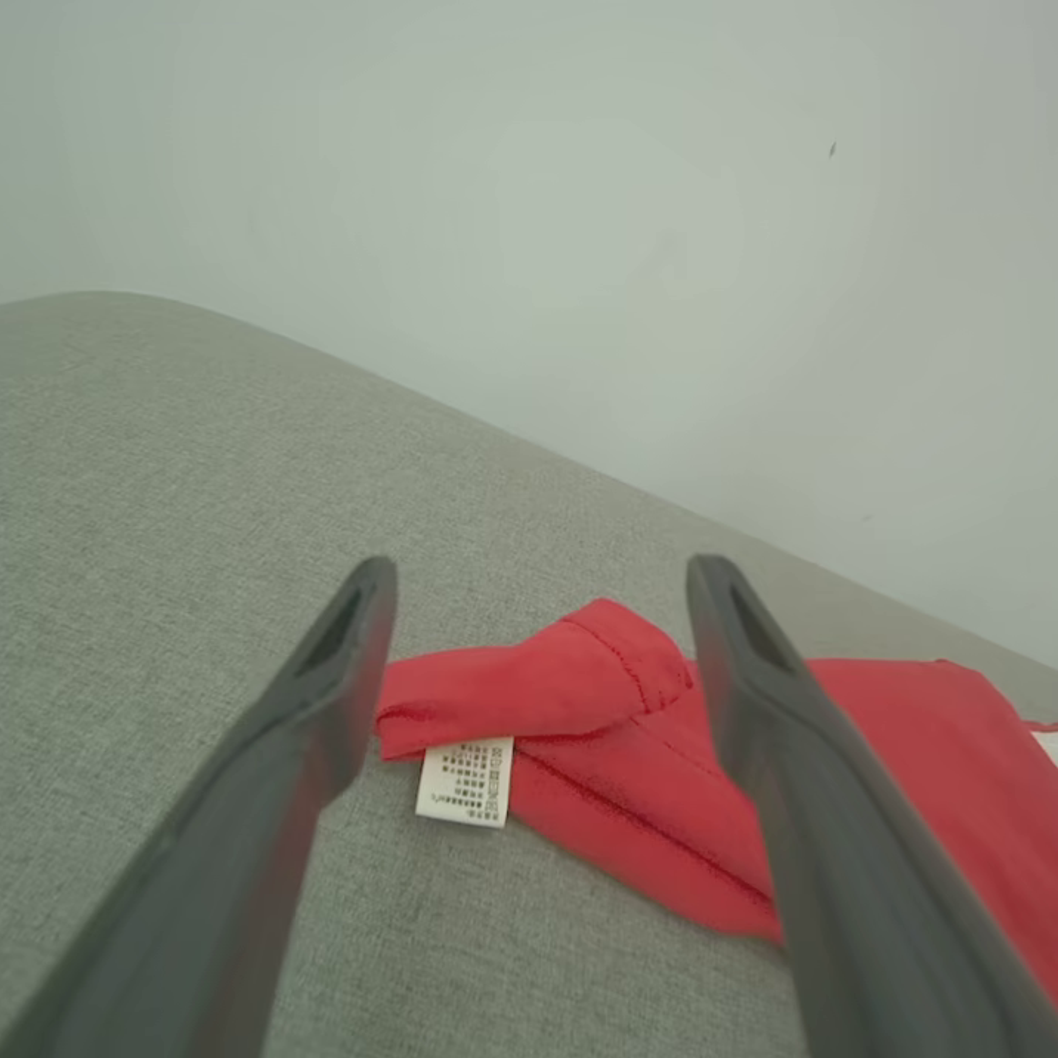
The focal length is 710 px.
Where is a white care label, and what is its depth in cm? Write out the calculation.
Location: (463, 769)
Opposite edges: (422, 775), (509, 783)
Size in pixels = √((509 - 422)² + (783 - 775)²) = 87 px
Physical size ≈ 2.6 cm
Depth = focal length · physical size / size in pixels = 710 · 2.6 / 87 = 21.2 cm
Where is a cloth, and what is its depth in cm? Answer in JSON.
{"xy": [587, 692], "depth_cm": 22.3}
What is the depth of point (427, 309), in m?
0.612
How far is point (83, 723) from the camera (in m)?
0.196
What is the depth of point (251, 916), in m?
0.063
